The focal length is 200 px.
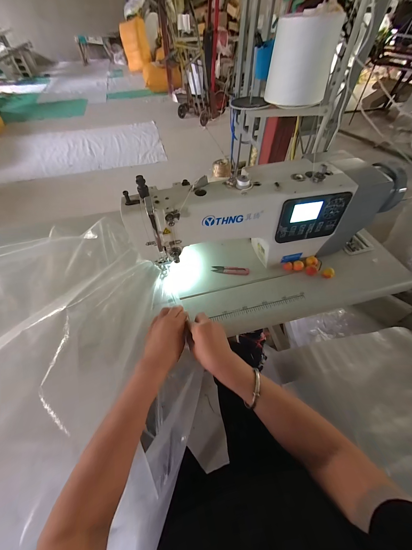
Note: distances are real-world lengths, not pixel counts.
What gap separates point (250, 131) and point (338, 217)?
1456 millimetres

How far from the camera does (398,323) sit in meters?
0.890

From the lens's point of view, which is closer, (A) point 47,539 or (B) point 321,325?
(A) point 47,539

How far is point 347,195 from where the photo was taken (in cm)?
40.4

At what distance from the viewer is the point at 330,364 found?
0.675m

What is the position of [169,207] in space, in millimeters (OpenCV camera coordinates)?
(-66, -122, 367)

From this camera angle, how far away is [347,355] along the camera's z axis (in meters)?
0.702

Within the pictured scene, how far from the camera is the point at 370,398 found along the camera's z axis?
0.598 m

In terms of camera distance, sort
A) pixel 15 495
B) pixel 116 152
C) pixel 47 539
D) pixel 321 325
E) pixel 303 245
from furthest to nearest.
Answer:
pixel 116 152
pixel 321 325
pixel 303 245
pixel 15 495
pixel 47 539

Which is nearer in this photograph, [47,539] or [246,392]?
[47,539]

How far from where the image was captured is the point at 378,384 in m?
0.622

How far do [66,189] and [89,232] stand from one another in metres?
2.190

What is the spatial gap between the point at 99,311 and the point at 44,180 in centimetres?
238.5

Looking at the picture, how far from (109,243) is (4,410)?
1.193ft

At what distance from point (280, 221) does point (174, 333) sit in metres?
0.309

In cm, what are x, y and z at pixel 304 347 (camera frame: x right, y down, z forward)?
(34.8, 25.3, 71.7)

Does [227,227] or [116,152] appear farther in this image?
[116,152]

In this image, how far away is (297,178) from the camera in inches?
16.42

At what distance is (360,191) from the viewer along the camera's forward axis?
0.478 meters

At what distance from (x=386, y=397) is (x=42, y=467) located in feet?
2.722

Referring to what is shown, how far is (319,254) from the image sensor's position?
22.96 inches

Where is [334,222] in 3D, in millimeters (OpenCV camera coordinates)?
(282, -115, 448)

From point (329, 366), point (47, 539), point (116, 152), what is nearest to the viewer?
point (47, 539)
